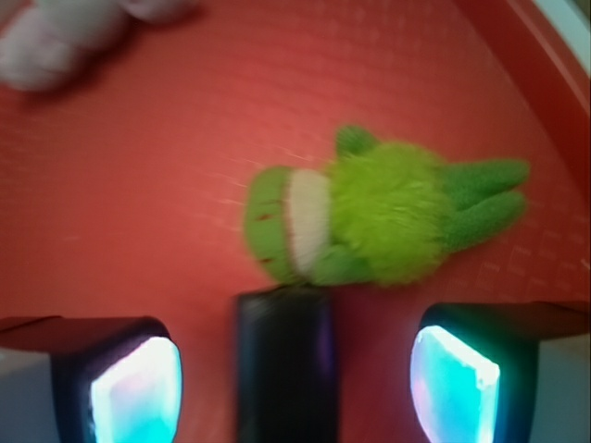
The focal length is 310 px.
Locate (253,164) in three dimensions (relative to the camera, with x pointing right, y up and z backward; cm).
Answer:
(-1.7, 2.3, -12.1)

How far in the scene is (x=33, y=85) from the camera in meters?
0.12

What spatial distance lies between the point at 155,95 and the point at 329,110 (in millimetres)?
77

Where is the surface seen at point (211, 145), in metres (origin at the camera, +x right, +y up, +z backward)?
(-0.034, 0.031, -0.125)

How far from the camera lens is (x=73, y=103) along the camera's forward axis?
136 millimetres

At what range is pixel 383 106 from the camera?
0.12 m

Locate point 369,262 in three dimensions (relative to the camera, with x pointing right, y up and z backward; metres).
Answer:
(0.020, -0.011, -0.084)

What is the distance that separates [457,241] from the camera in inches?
3.30

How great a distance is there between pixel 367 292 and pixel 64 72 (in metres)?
0.16

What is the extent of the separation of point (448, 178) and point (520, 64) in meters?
0.07

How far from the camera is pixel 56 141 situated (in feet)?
0.44

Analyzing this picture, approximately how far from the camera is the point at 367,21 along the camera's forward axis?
0.401 feet

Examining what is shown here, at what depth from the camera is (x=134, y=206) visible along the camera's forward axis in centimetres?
12.6

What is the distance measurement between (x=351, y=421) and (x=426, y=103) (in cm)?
12.0

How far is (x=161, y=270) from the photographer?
122mm

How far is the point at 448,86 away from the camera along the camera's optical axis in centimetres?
11.6

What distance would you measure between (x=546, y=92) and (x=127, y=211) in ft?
0.55
